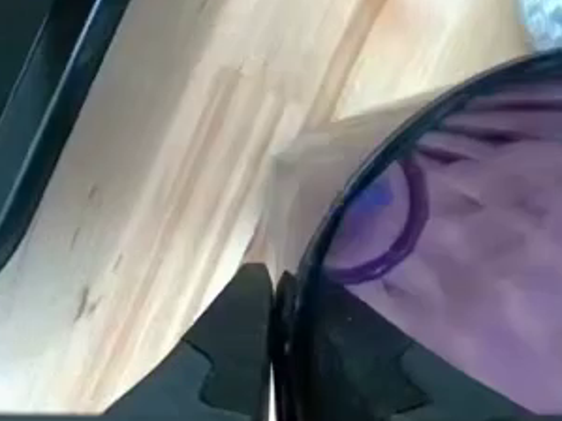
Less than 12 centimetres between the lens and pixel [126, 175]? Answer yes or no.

No

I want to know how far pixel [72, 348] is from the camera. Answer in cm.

Approx. 22.4 centimetres

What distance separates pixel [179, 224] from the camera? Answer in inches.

Approx. 9.2 inches

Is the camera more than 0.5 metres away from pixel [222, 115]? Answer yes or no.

No

